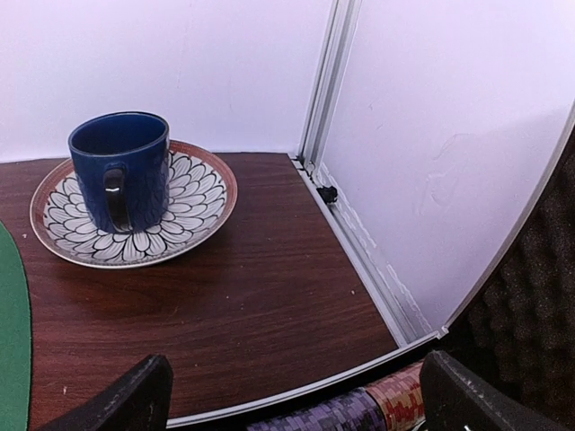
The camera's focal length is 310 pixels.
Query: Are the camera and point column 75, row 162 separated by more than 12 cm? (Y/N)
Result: Y
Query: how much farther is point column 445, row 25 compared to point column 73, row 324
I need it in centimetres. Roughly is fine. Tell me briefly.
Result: Looks like 4 cm.
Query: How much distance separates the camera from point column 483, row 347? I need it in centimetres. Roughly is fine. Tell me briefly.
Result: 17 cm from the camera.
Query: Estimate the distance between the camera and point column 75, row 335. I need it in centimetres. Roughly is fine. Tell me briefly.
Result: Looks like 17 cm.
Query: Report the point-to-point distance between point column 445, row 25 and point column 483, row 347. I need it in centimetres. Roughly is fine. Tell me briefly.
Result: About 27 cm.
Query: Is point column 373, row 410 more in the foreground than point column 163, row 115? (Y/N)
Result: Y
